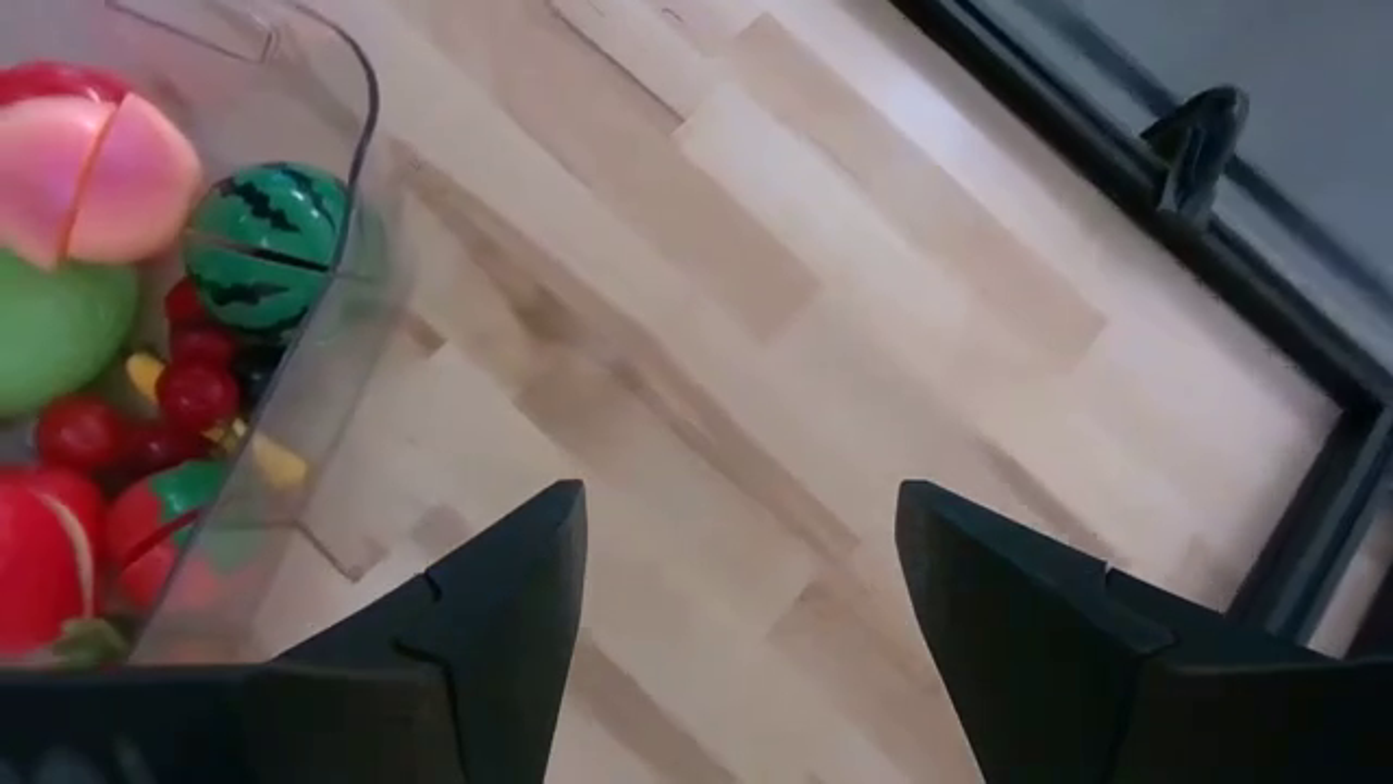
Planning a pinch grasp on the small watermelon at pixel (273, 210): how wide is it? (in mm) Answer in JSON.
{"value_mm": 45}
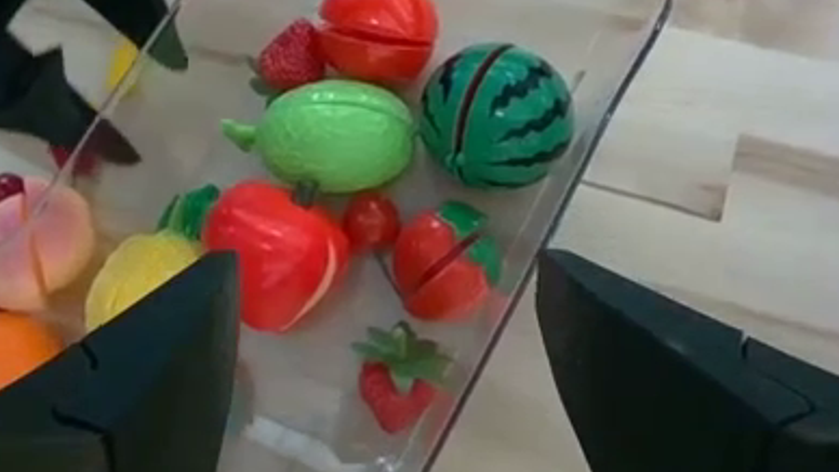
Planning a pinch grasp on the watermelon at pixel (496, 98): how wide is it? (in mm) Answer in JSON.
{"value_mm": 58}
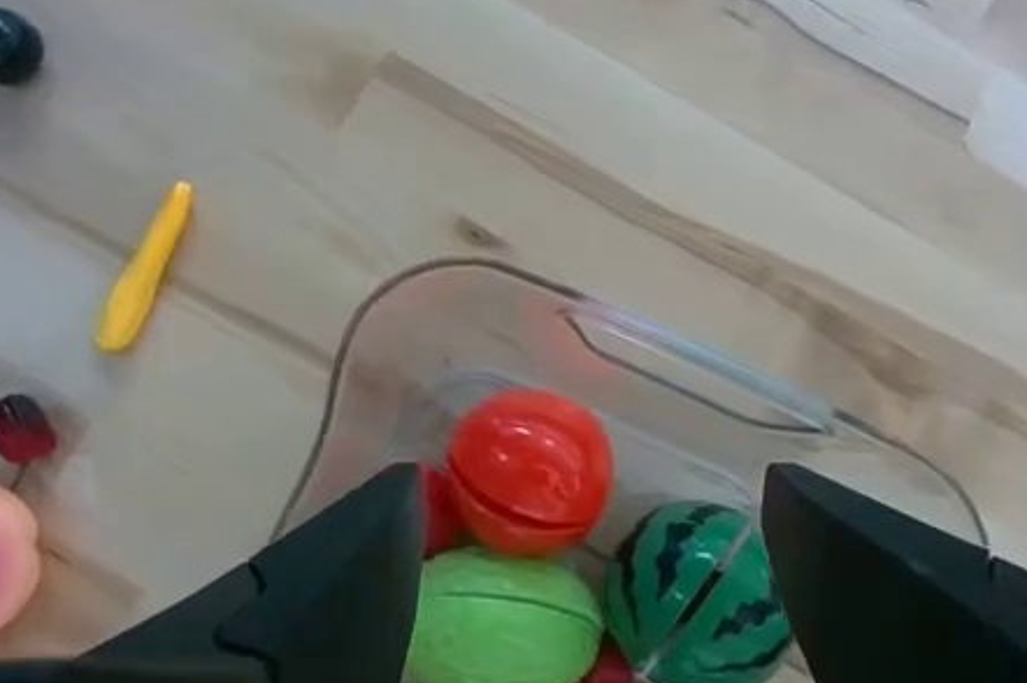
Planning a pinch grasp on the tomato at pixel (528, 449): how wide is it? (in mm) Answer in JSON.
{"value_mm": 53}
